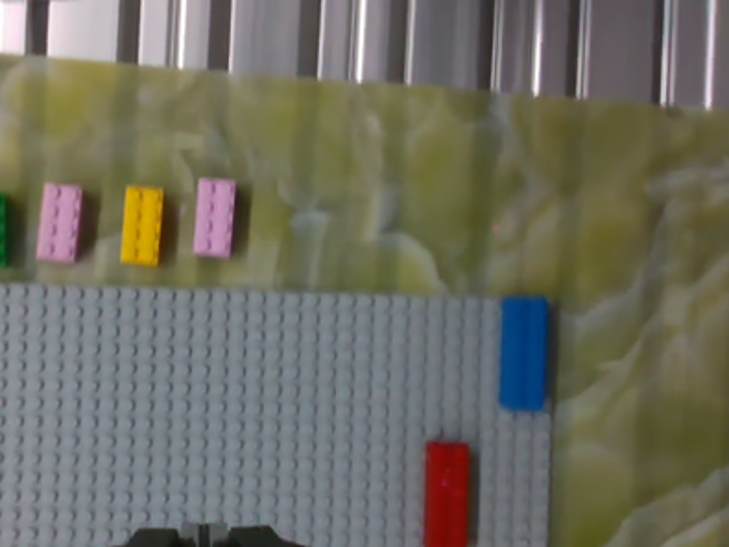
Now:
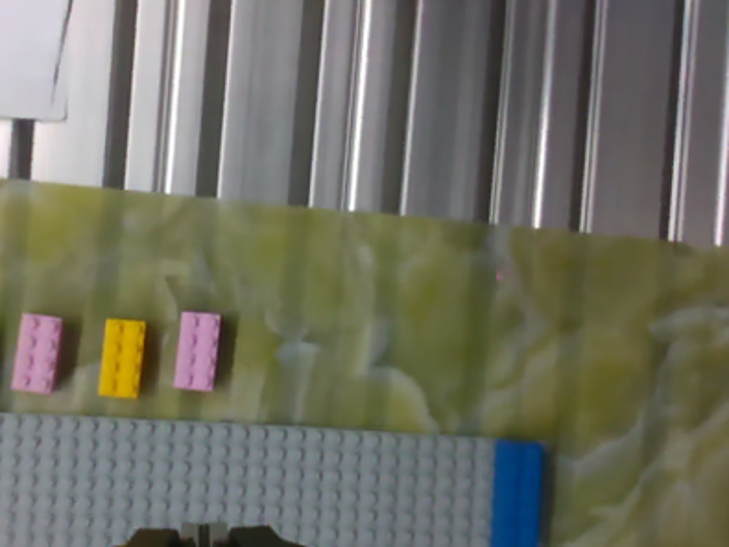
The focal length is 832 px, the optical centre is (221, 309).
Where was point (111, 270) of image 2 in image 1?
[128, 144]
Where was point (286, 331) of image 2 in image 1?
[298, 201]
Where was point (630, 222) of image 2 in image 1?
[623, 86]
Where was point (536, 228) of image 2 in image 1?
[535, 94]
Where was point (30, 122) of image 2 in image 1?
[44, 0]
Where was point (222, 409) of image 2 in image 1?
[239, 276]
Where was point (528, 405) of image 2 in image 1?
[532, 265]
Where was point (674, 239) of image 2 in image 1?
[666, 102]
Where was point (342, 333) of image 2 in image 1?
[352, 200]
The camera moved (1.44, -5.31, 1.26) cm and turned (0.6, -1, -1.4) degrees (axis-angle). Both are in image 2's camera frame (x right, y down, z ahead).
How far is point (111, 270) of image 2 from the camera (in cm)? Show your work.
In image 1: (128, 144)
Lens distortion: small
With the camera's turn undone = (128, 144) rotated by (-0.6, 1, 1.4) degrees = (147, 151)
Disparity in y = 151 - 270 = -119 px
Pixels from centre = 151 - 309 = -158 px
Depth = (focal length * move down - pixels from centre * move ahead) / disparity = (832 * (-5.31) - (-158) * 1.26) / (-119) = (-4417.92 - (-199.08)) / (-119) = -4218.84 / (-119) = 35.5 cm
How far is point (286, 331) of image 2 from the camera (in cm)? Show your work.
In image 1: (298, 201)
Lens distortion: small
With the camera's turn undone = (298, 201) rotated by (-0.6, 1, 1.4) degrees = (315, 212)
Disparity in y = 212 - 331 = -119 px
Pixels from centre = 212 - 309 = -97 px
Depth = (focal length * move down - pixels from centre * move ahead) / disparity = (832 * (-5.31) - (-97) * 1.26) / (-119) = (-4417.92 - (-122.22)) / (-119) = -4295.7 / (-119) = 36.1 cm
